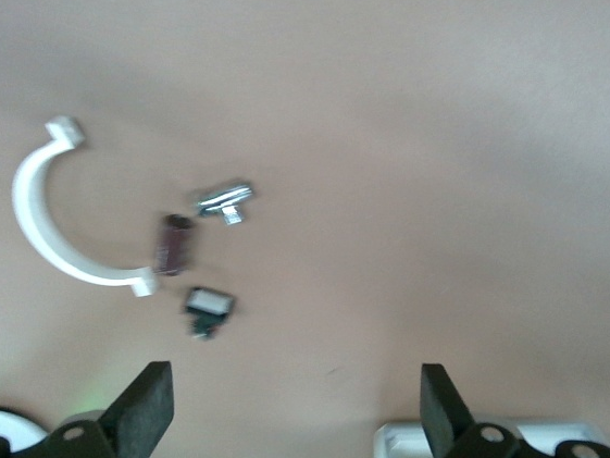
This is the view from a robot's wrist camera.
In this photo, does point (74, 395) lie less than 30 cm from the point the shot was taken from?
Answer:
Nope.
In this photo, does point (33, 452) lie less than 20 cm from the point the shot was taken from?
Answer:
Yep.
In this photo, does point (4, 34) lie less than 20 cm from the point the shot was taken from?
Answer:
Nope.
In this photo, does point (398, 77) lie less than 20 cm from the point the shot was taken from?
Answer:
Nope.
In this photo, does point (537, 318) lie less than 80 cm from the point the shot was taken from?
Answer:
Yep.
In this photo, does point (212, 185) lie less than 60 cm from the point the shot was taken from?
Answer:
Yep.
